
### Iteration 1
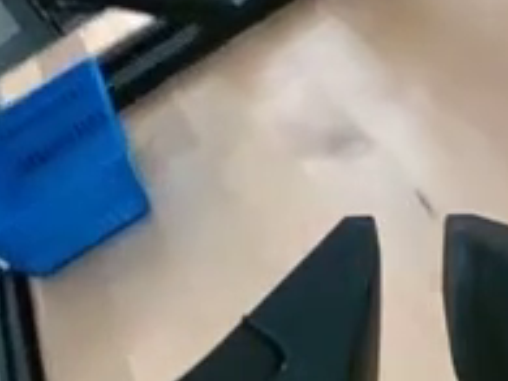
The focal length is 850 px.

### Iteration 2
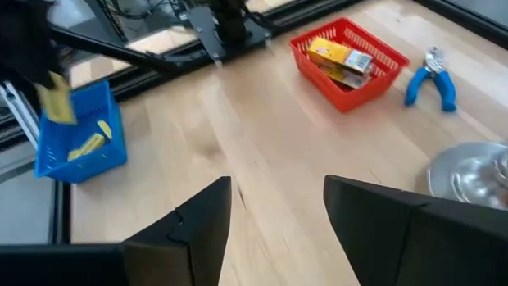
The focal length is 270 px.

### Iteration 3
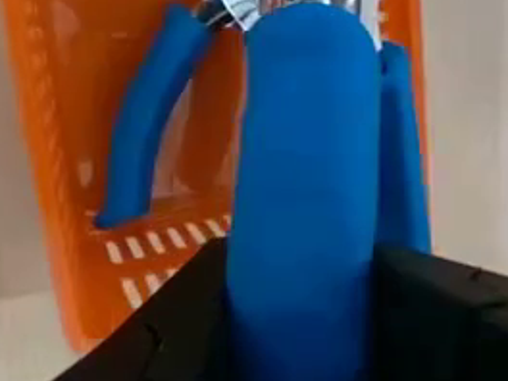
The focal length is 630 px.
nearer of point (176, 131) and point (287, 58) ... point (287, 58)
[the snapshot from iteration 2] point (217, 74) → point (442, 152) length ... 375 mm
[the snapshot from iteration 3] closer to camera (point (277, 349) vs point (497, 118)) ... point (277, 349)
